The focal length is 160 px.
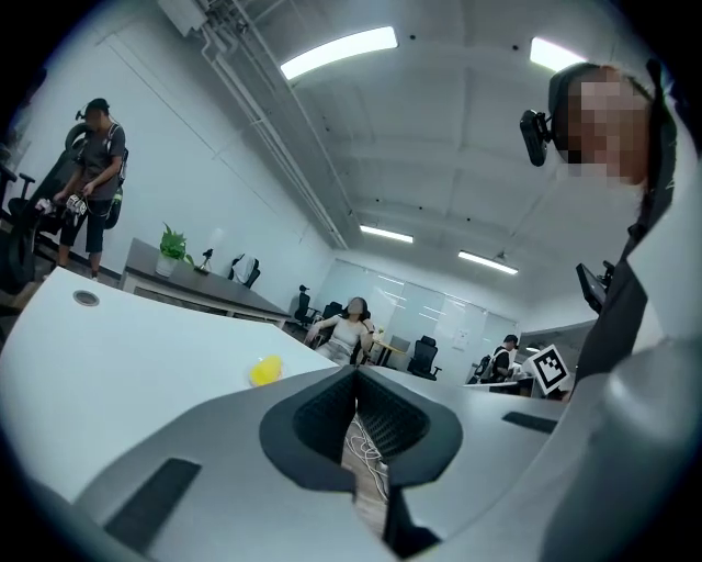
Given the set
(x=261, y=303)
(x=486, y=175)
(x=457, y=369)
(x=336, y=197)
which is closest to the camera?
(x=261, y=303)

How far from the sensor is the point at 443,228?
3.27 metres

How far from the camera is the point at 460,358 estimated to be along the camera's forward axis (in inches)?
125.23

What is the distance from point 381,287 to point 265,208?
320.6 centimetres

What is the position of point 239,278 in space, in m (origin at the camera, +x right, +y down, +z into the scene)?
(-1.956, -0.063, 2.526)

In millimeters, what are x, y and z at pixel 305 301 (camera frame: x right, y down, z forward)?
(-1270, 513, 4265)

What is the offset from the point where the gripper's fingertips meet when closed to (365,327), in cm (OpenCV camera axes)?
(12.7, 45.3, 168.0)

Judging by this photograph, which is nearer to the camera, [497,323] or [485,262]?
[485,262]

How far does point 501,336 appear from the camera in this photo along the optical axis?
3.00 meters

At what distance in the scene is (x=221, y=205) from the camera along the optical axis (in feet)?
6.76

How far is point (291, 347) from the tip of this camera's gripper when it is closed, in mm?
664

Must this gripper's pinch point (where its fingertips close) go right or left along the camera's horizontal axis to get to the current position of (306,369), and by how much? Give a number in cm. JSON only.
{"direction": "left", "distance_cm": 17.3}

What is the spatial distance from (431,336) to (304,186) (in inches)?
165.23

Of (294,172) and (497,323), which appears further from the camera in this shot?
(497,323)

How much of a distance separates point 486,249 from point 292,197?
4697mm

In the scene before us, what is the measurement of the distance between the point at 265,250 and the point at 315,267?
1713 mm

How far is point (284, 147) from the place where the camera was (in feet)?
6.73

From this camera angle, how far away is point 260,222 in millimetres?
2803

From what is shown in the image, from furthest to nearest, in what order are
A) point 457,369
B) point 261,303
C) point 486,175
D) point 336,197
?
point 336,197 > point 457,369 > point 486,175 > point 261,303

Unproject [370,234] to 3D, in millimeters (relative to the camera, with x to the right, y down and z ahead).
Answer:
(504, -1445, 4902)

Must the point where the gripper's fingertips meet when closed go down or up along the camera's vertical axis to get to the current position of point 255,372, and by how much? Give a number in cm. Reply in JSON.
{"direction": "down", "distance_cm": 13.8}

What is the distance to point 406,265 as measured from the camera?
4275mm

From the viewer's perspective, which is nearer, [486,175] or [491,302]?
[486,175]

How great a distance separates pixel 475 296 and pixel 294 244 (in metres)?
4.55

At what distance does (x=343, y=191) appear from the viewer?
9.584 ft

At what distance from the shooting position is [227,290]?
105.7 centimetres

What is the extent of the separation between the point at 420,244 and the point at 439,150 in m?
2.53
